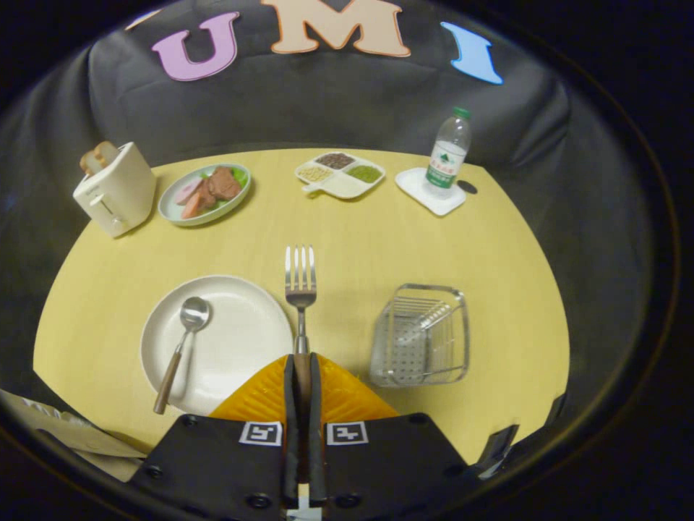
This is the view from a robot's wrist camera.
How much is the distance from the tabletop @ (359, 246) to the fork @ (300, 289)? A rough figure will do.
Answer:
245mm
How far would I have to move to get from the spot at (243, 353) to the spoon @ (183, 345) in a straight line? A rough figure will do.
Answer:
90mm
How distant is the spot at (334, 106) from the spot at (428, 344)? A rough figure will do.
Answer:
684mm
